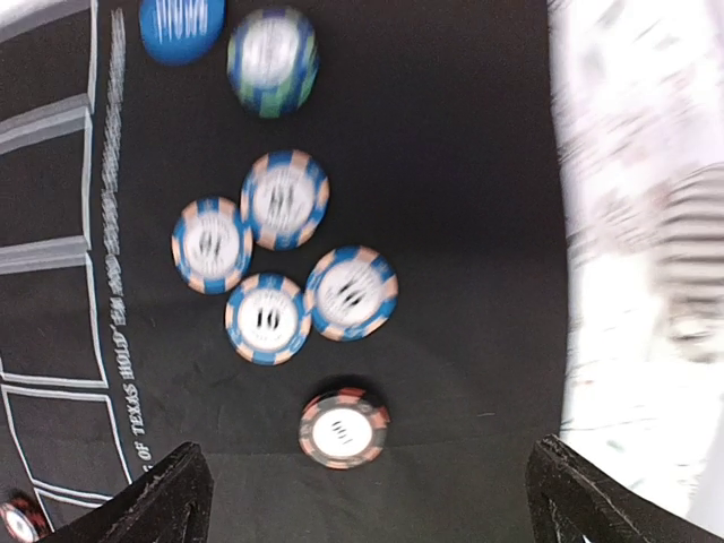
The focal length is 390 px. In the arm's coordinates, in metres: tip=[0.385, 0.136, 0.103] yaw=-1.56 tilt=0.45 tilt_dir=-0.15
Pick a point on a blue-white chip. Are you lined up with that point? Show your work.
Blue-white chip: at (351, 294)
Where the gripper would land: (354, 380)
Error right in the picture ~ -0.001 m
Error up in the picture ~ 0.042 m
Picture right, in the arm's axes = (cos(yaw), sin(yaw)) = (cos(-1.56), sin(-1.56)) = (0.011, -1.000)
Picture up, in the arm's axes = (-sin(yaw), cos(yaw)) = (1.000, 0.011)
Move = error right * picture right + error up * picture up = -0.001 * (0.011, -1.000) + 0.042 * (1.000, 0.011) = (0.042, 0.001) m
Target = tip + move = (0.385, 0.136) + (0.042, 0.001) = (0.427, 0.137) m
Distance to move = sqrt(0.042**2 + 0.001**2) = 0.042 m
Lined up (within 0.02 m)? 0.042 >= 0.02, so no
